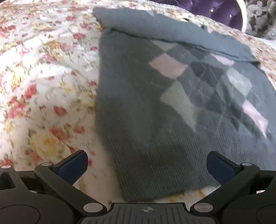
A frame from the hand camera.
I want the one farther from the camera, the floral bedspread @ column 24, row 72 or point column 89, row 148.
floral bedspread @ column 24, row 72
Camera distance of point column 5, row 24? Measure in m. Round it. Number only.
0.29
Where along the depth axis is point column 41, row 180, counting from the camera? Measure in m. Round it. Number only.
0.08
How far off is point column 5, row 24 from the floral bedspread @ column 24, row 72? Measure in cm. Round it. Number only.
19
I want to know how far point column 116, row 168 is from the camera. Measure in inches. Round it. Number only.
6
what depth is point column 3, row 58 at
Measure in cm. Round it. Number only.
23
